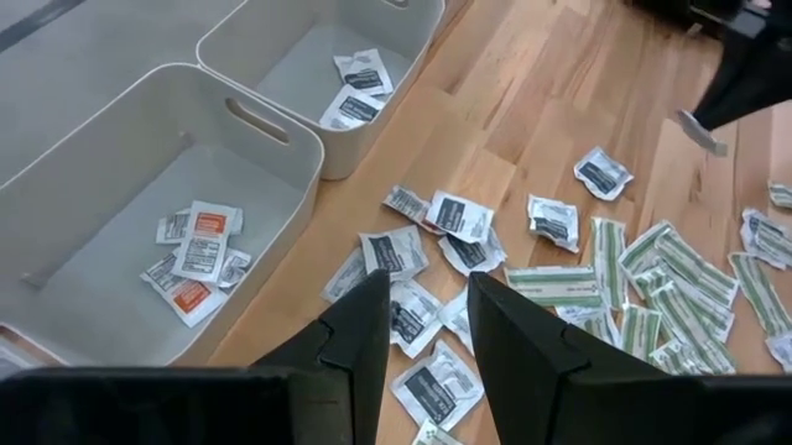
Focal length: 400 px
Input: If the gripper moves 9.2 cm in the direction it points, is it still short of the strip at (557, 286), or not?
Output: Yes
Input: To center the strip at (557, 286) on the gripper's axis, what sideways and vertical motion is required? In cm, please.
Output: 12.5 cm right, then 11.0 cm down.
